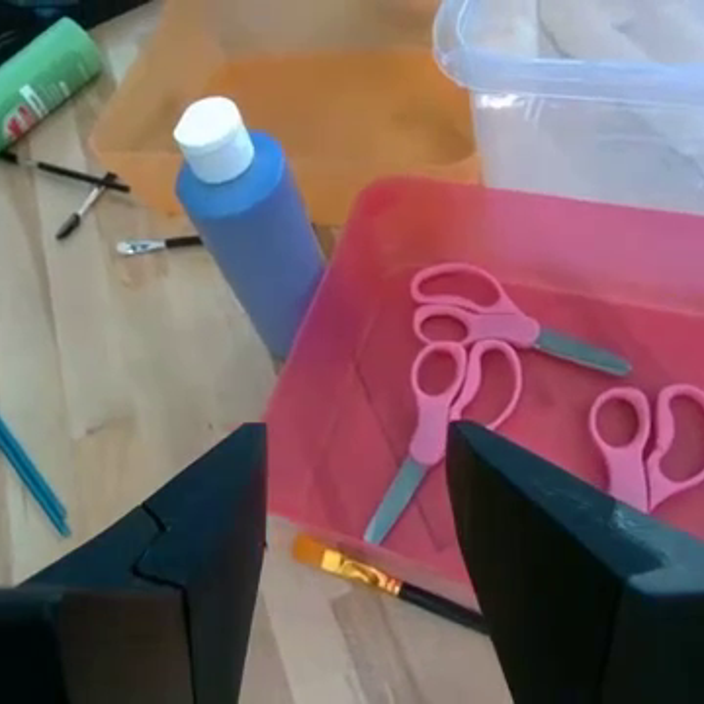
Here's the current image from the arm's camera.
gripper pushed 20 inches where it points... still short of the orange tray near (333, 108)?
No.
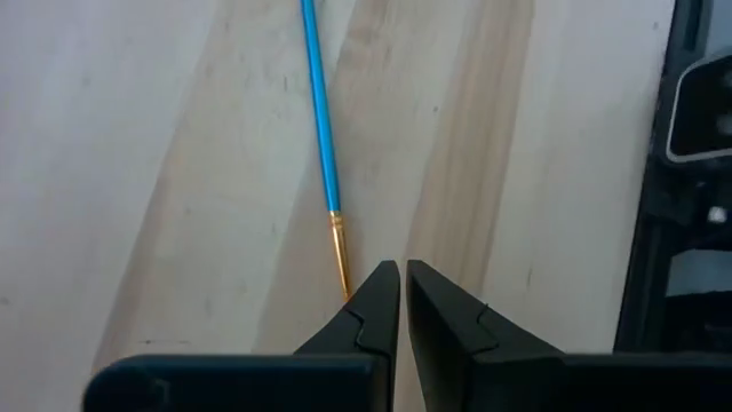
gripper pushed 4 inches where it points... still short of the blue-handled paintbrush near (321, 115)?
No.
